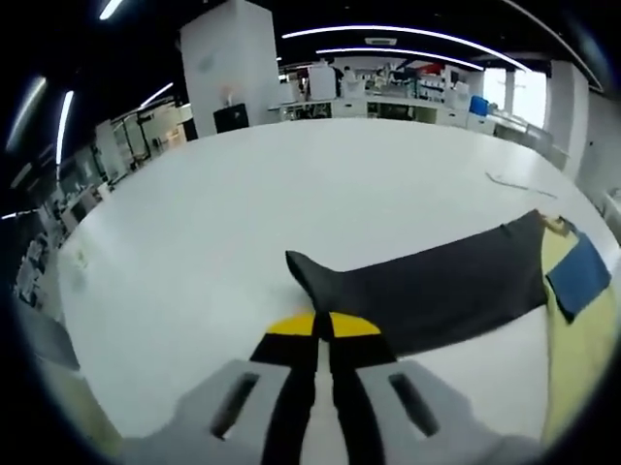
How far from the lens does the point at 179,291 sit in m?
0.212

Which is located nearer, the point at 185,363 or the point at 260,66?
the point at 185,363

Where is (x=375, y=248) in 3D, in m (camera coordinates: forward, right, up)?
(0.235, 0.065, -0.022)

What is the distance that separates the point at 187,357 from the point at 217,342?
1.60 inches

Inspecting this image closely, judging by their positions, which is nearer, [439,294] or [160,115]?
[439,294]

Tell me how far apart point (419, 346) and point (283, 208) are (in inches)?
10.71

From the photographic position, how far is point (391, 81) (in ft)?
14.430

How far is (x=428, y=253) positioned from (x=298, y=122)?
0.925 m

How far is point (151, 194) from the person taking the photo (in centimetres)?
51.6

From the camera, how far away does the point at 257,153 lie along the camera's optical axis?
0.583 meters

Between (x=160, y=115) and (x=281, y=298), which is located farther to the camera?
(x=160, y=115)

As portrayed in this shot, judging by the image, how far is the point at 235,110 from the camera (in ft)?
6.319

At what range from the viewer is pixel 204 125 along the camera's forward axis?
234.1cm

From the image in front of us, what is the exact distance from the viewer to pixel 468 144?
0.542 m

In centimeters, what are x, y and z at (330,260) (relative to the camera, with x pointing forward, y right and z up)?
(23.3, 1.2, -3.5)

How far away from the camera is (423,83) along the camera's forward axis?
13.579 feet

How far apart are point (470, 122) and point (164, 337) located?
2679 mm

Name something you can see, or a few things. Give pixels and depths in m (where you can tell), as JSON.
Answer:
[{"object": "blue sleeve", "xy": [579, 274]}, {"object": "thin cord", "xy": [522, 187]}, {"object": "table", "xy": [243, 194], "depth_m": 0.391}, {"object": "dark grey sleeve", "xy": [437, 285], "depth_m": 0.171}]
